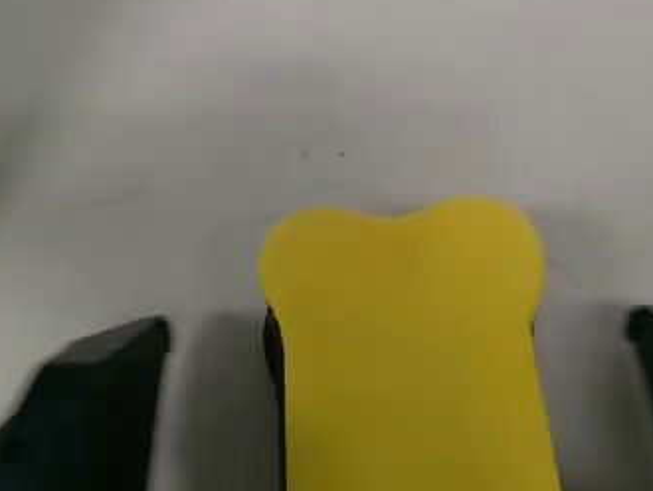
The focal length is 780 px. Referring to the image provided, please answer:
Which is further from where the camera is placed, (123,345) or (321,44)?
(321,44)

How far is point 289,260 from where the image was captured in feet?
0.317

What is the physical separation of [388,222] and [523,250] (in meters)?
0.017

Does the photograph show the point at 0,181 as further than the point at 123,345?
Yes

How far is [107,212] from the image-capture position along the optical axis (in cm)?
11.7

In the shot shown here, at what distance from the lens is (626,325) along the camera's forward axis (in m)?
0.105

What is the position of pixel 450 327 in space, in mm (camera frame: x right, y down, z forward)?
(15, 10, 93)

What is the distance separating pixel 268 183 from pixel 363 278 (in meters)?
0.029

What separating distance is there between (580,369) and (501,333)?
0.85 inches

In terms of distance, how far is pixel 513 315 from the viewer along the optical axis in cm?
9.5

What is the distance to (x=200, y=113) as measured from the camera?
0.122m

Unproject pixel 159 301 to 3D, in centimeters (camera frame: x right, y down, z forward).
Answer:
(-2.4, 0.8, 11.2)

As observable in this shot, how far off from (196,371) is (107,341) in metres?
0.023

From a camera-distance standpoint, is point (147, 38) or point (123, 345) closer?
point (123, 345)

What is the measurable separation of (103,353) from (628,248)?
0.075 meters

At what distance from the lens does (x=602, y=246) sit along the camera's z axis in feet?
0.373

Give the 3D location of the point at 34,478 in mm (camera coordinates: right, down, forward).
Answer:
(-24, 19, 64)

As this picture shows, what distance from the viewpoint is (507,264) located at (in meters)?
0.098

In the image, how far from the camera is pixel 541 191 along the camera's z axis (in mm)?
117

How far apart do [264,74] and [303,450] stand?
0.204 ft

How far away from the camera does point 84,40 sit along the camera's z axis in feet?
0.410
